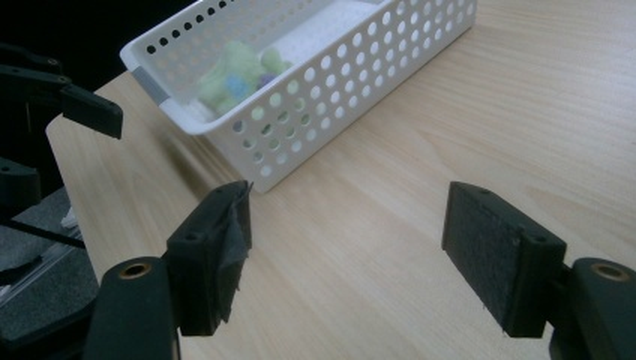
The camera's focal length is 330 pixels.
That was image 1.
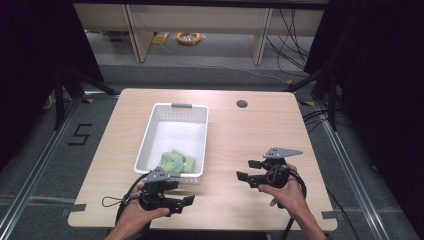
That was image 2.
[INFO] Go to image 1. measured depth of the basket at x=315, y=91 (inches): 9.2
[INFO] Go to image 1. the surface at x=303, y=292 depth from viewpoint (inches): 8.0
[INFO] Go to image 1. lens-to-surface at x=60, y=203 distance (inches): 57.9
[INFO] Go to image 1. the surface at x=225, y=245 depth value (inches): 3.0
